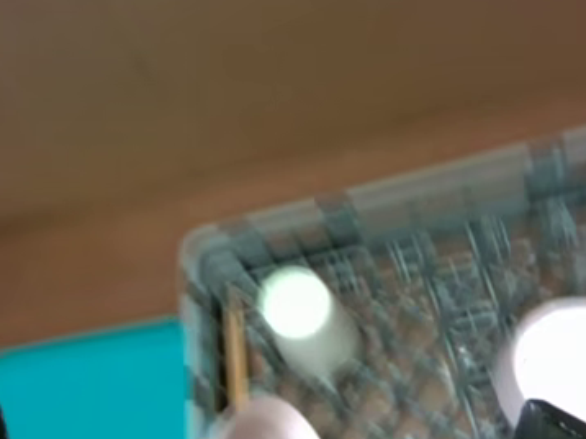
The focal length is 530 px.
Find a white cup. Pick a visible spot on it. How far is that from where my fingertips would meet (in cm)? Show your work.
Where the fingertips would meet: at (255, 427), depth ≈ 9.5 cm
White cup: at (311, 323), depth ≈ 42.2 cm
Ahead = object depth − fingertip depth = 42.2 − 9.5 = 32.7 cm
Right of the fingertips ≈ 4.4 cm
Down from the fingertips ≈ 3.7 cm
Distance = √(ahead² + right² + down²) = √(32.7² + 4.4² + 3.7²) = 33.2 cm
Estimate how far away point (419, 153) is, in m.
0.622
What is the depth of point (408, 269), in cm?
52.8
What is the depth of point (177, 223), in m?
0.675
